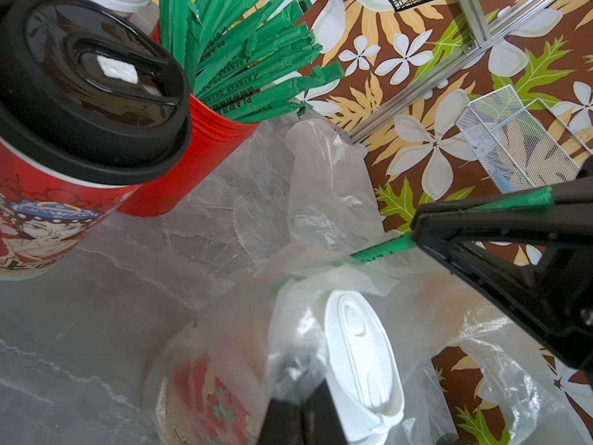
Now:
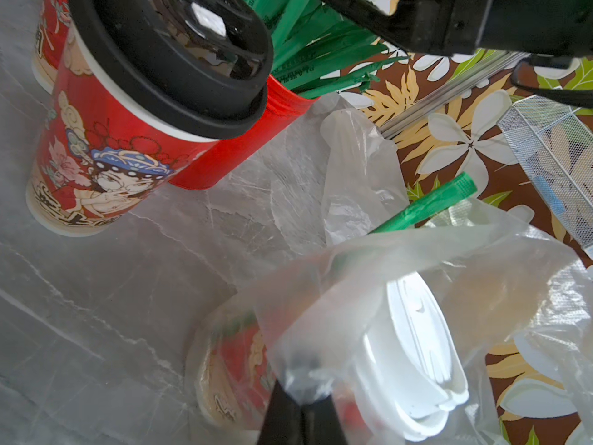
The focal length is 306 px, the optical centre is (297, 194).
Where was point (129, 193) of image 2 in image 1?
[61, 237]
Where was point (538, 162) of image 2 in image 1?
[496, 157]
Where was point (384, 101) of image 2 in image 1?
[351, 106]
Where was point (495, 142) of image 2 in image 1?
[456, 140]
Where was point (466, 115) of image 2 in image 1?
[429, 115]
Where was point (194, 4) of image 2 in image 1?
[100, 57]
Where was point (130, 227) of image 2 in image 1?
[79, 263]
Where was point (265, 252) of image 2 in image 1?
[229, 271]
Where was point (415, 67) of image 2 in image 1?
[376, 72]
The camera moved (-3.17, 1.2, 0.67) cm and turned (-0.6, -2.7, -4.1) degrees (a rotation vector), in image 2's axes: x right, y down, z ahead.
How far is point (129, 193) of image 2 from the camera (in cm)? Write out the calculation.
In image 1: (61, 237)
Lens distortion: small
With the camera's turn undone = (61, 237) rotated by (0.6, 2.7, 4.1) degrees = (81, 216)
Shift in x = 81 - 129 = -48 px
Pixels from centre = 81 - 297 = -216 px
Depth = (focal length · move right - pixels from centre · move ahead) / shift = (306 · (-3.17) - (-216) · 0.67) / (-48) = (-970.02 - (-144.72)) / (-48) = -825.3 / (-48) = 17.2 cm
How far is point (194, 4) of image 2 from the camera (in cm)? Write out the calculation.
In image 1: (100, 57)
Lens distortion: small, but non-square pixels can throw off triangulation
Depth by eye ≈ 12.9 cm
